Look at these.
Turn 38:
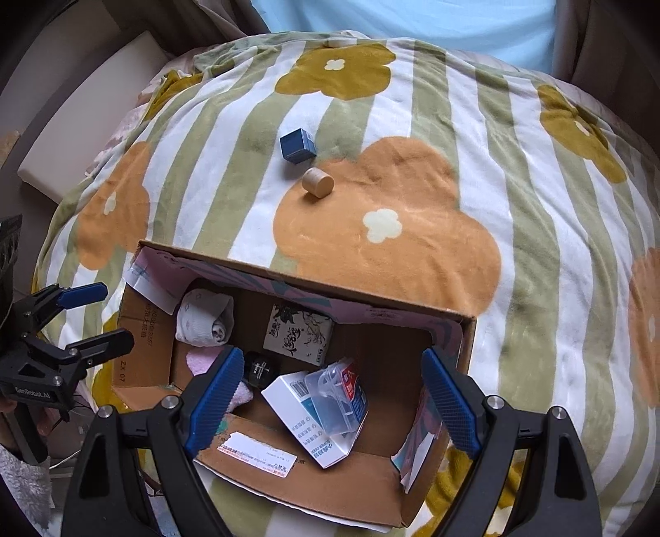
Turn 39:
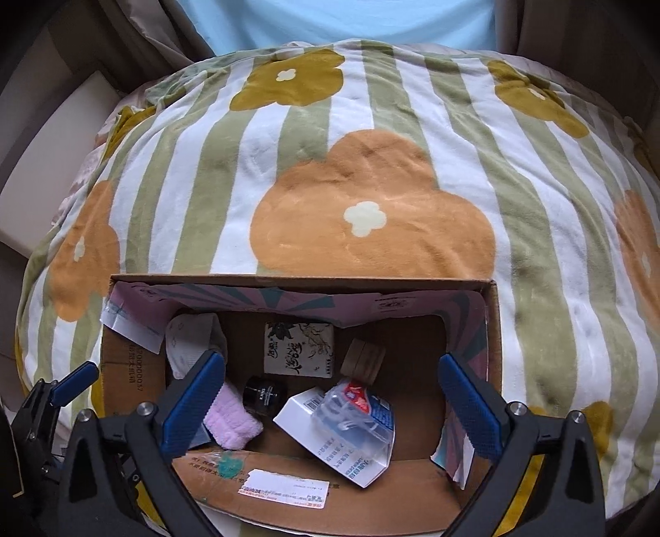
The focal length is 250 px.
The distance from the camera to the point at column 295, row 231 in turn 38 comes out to 11.6 inches.
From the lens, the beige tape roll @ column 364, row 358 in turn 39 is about 7.4 inches away.
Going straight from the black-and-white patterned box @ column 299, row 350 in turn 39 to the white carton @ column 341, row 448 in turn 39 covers 3.4 inches.
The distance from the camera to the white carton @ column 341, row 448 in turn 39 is 5.7 inches.
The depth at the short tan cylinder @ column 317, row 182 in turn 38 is 11.1 inches.
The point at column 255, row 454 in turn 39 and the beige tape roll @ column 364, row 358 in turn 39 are 5.5 inches apart.
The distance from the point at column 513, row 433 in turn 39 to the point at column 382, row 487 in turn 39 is 5.6 inches.
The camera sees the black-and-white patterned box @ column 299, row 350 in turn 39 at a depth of 8.0 inches.
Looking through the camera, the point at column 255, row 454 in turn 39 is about 7.5 inches away.
